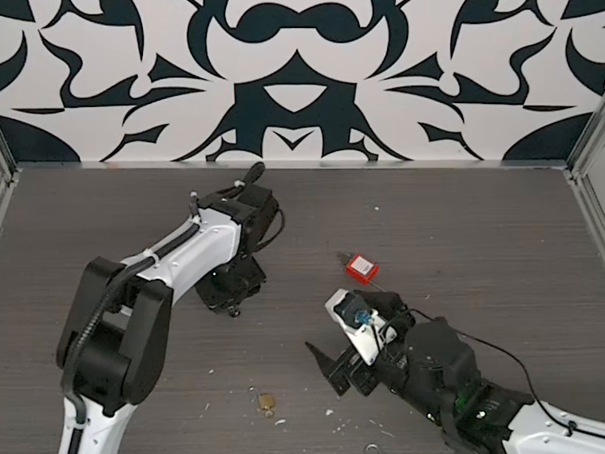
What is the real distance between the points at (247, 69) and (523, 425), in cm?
77.4
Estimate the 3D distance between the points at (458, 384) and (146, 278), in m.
0.34
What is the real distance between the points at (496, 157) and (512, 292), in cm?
35.0
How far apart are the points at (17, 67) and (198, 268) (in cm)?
65.1
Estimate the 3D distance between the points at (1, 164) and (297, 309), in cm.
69.3
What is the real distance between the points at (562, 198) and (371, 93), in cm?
45.8
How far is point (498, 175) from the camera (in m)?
1.26
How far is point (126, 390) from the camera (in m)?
0.58
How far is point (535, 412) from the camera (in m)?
0.60
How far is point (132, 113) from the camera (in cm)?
118.4
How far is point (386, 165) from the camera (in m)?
1.28
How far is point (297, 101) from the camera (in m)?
1.18
